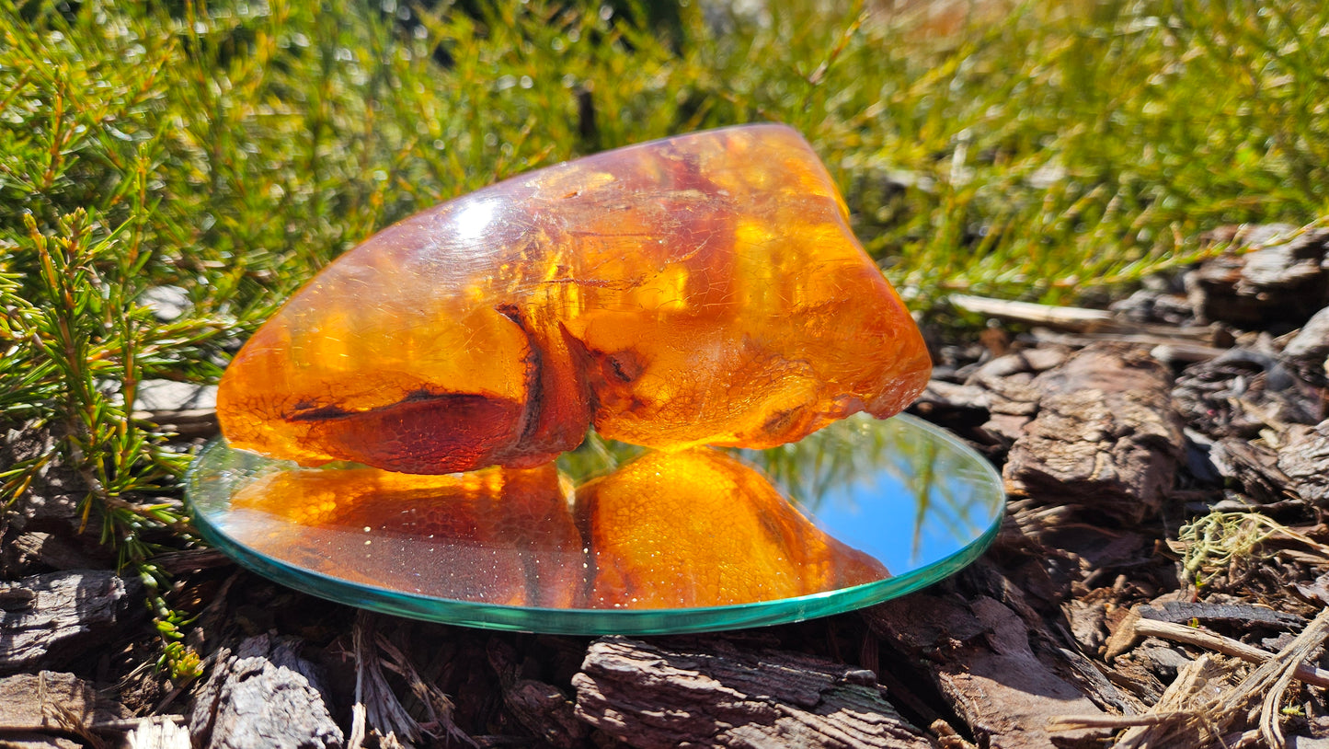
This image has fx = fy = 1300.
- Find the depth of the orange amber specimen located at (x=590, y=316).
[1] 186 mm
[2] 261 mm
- 2
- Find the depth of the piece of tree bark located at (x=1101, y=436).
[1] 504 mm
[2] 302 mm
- 2
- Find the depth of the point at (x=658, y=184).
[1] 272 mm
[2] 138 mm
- 1
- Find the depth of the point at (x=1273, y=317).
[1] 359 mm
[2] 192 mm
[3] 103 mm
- 1
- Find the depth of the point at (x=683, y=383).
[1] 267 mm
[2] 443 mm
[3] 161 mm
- 1
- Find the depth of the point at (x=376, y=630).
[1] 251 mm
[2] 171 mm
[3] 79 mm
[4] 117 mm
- 1
